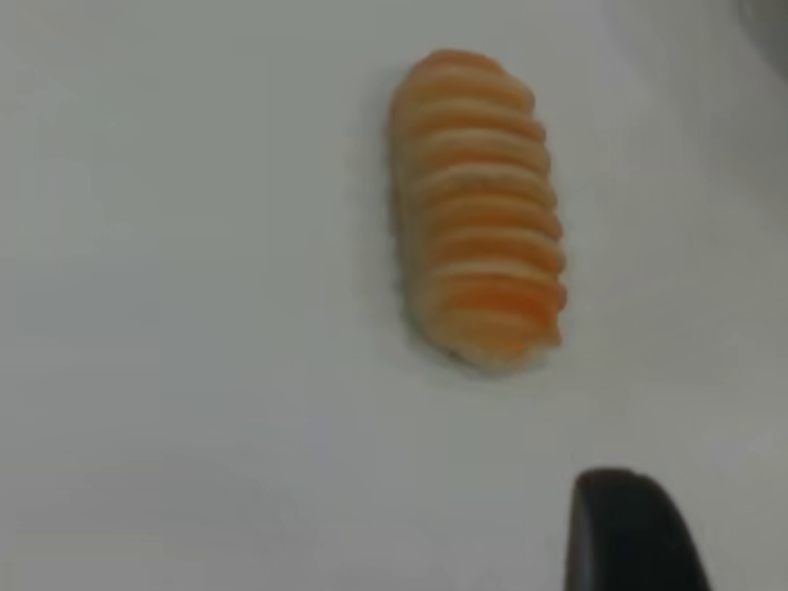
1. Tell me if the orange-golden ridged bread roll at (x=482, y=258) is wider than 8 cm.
No.
